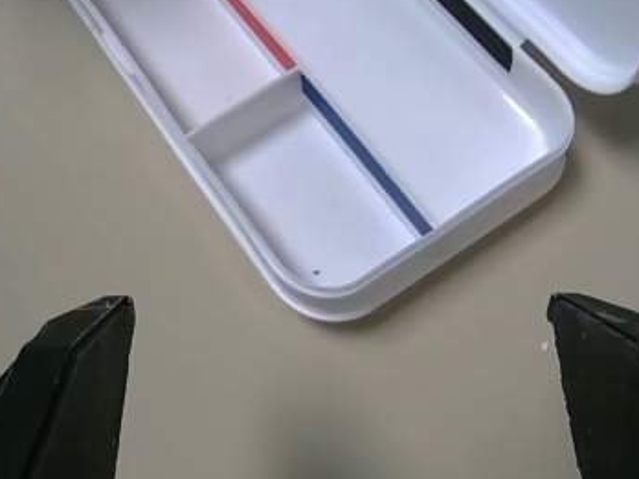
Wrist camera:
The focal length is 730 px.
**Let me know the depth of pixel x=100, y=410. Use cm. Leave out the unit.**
10.2

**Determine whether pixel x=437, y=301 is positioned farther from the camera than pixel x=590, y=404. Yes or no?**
Yes

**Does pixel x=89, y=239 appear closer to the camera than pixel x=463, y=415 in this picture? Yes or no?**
No

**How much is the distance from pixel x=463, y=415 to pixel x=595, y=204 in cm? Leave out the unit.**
6.3

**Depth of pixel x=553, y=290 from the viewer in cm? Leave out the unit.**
17.7

